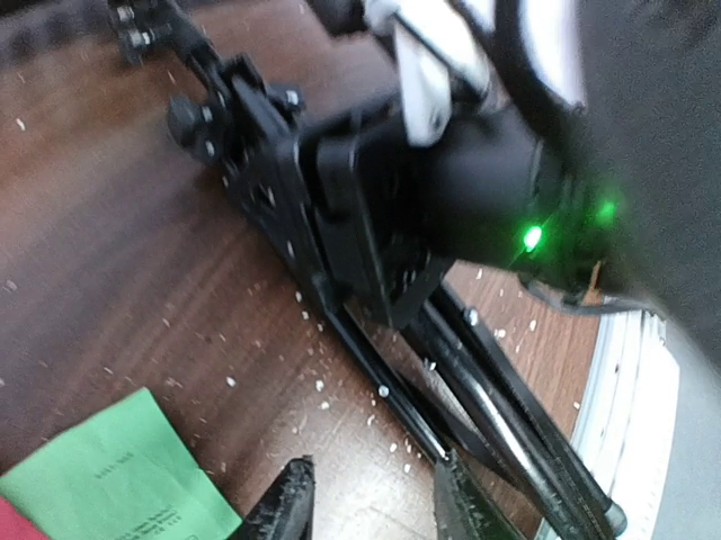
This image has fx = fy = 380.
Looking at this photo, what's the depth of the spot at column 531, row 525?
Options: 31 cm | 18 cm | 11 cm
18 cm
Of the spot at column 283, row 275 and the spot at column 144, row 438, is the latter farther from the camera?
Options: Yes | No
No
Estimate depth: the spot at column 217, row 146.
Options: 16 cm | 8 cm
16 cm
Distance, the spot at column 96, row 277 to the spot at column 232, row 309?
Options: 2 cm | 7 cm | 3 cm | 15 cm
7 cm
Can you tell how far the spot at column 96, row 277 is from the camera?
Options: 9 cm | 15 cm | 46 cm | 26 cm
15 cm
